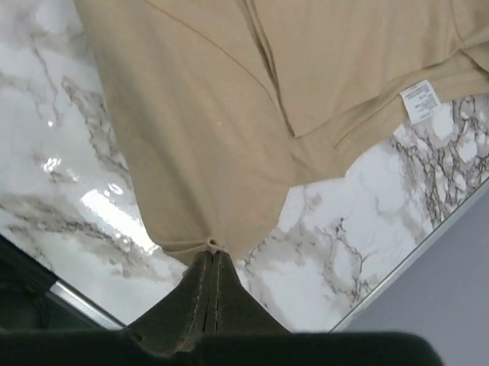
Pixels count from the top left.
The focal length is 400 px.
What distance is the white care label near [419, 97] from the camera at?
1) 343 millimetres
2) 194 millimetres

1

How far is the beige cloth near [254, 73] from where the picture was taken?
1) 294 millimetres
2) 182 millimetres

1

Let's figure out how wide the white care label near [419, 97] is.
1) 56 millimetres
2) 29 millimetres

2

